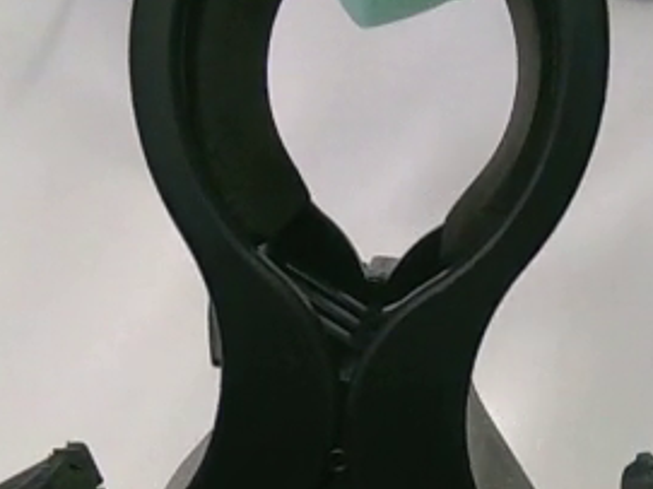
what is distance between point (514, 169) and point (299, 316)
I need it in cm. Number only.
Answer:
2.8
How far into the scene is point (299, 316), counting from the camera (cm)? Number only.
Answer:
10.2
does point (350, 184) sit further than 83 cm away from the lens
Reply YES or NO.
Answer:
NO
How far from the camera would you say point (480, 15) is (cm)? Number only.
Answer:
56.7
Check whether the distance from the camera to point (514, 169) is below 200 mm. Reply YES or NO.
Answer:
YES
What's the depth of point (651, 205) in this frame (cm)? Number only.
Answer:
46.6
